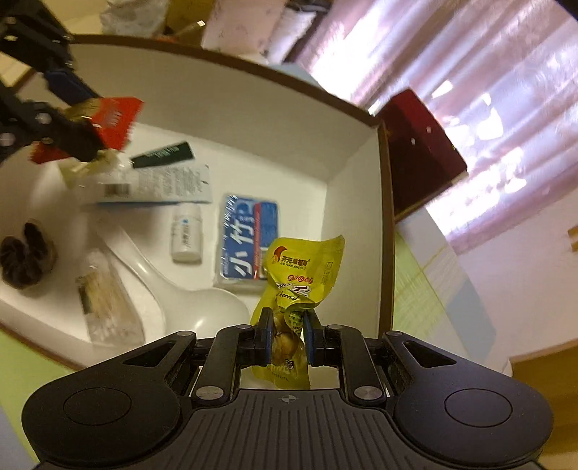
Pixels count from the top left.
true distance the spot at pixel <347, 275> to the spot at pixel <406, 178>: 11.4 centimeters
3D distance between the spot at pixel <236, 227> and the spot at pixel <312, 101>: 12.7 centimeters
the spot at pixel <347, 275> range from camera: 20.6 centimeters
